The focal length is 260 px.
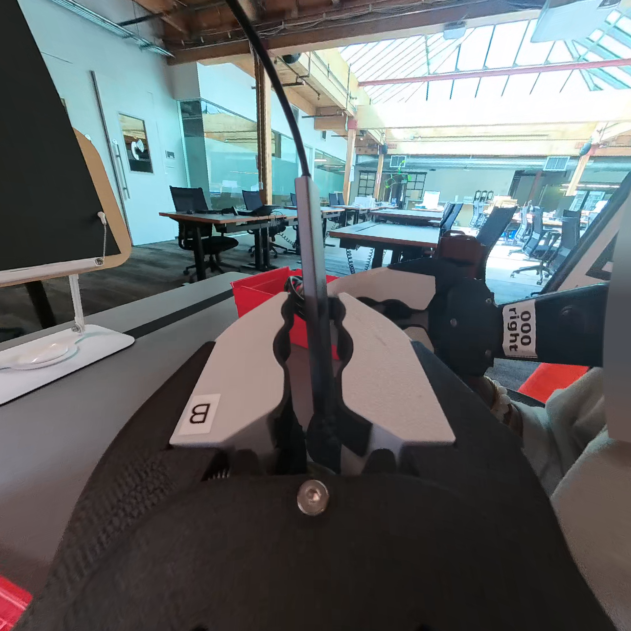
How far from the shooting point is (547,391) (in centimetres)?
117.9

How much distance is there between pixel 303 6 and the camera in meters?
3.571

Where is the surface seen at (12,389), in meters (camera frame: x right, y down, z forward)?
(-0.438, 0.107, 0.383)

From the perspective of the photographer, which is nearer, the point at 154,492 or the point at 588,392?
the point at 154,492

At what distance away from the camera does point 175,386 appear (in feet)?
0.267

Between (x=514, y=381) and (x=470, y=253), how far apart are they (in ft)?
2.998

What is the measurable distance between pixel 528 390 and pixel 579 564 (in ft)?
4.431

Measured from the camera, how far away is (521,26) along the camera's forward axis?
3855mm

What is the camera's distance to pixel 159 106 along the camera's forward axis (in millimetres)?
4595

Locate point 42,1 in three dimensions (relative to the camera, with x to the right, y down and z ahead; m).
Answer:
(-3.229, -3.719, 3.135)

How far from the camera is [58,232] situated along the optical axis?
0.421 m

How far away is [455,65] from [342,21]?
244.9 centimetres

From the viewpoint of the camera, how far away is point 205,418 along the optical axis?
0.233ft

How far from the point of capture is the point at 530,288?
3509 millimetres

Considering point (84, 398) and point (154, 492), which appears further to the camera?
point (84, 398)

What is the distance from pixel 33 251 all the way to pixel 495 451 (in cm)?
58.5

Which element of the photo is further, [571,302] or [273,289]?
[273,289]
